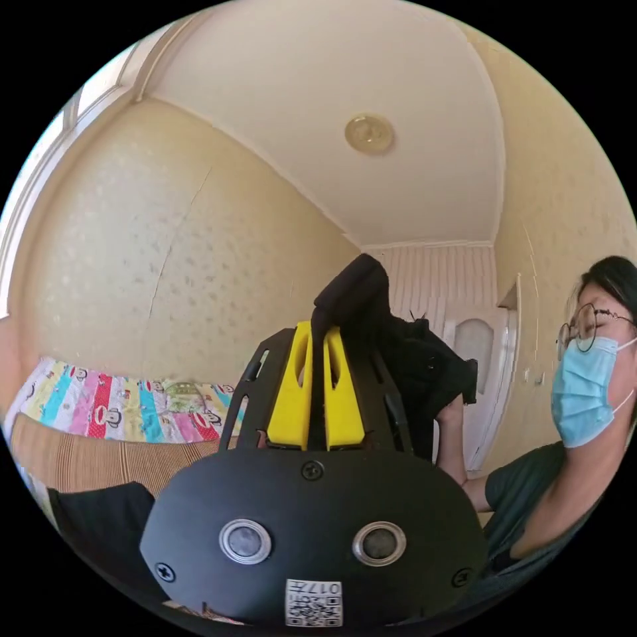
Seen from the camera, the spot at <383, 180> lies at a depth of 1.68 metres.
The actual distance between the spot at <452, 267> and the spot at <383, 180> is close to 1.53 metres.
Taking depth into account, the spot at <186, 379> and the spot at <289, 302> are 1.35 metres apart.
